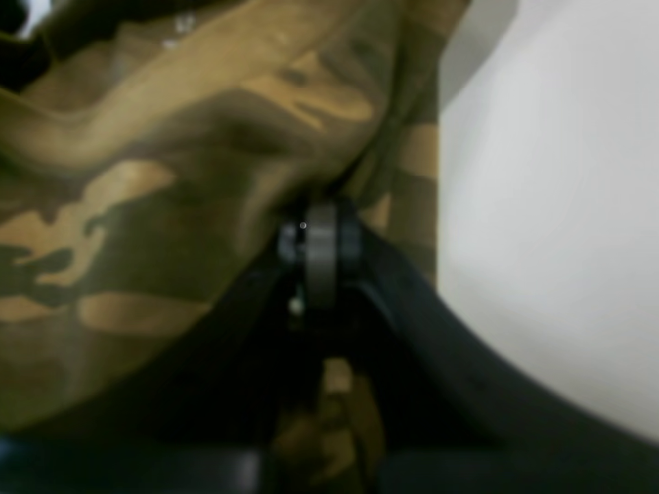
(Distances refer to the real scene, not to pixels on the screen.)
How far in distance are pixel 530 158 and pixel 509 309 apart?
0.141 feet

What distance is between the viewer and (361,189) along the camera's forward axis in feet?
0.38

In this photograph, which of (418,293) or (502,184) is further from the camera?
(502,184)

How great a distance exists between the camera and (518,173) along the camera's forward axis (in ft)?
0.35

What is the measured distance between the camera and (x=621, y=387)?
0.09m

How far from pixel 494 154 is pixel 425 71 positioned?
0.105 feet

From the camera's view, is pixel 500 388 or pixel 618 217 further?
pixel 618 217

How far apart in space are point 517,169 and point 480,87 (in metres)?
0.03

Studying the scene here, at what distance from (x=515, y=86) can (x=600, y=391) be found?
8.6 centimetres

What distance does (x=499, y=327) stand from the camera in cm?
10.6

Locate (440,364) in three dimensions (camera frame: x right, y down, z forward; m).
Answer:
(0.018, 0.019, 0.061)

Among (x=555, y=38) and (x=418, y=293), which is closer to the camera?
(x=418, y=293)

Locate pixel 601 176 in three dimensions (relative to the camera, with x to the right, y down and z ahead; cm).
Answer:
(7.2, -1.9, 9.9)

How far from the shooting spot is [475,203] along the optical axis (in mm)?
112

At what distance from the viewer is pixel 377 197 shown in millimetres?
115

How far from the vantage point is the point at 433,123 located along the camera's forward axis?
0.11 m

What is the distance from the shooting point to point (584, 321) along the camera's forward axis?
0.10m
